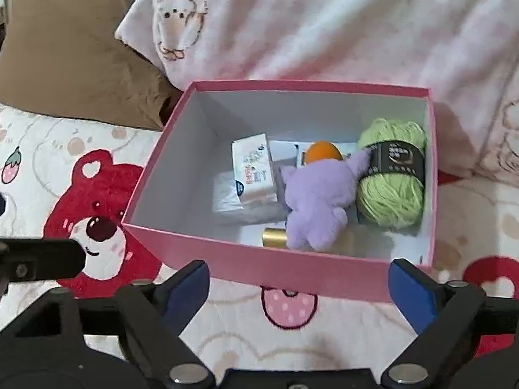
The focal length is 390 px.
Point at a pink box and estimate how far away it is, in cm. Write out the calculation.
Location: (170, 209)
Edge pixels: (274, 288), (290, 80)
Apparent span = sqrt((290 - 274)^2 + (288 - 80)^2) = 209 px
Actual span: about 21.8 cm
Distance = focal length * actual span / apparent span = 390 * 21.8 / 209 = 40.7 cm
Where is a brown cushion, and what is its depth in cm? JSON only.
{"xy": [62, 61], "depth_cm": 56.0}
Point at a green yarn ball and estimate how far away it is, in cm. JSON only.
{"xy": [392, 198], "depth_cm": 34.7}
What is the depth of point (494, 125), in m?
0.365
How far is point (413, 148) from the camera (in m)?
0.371
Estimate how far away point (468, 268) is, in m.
0.361
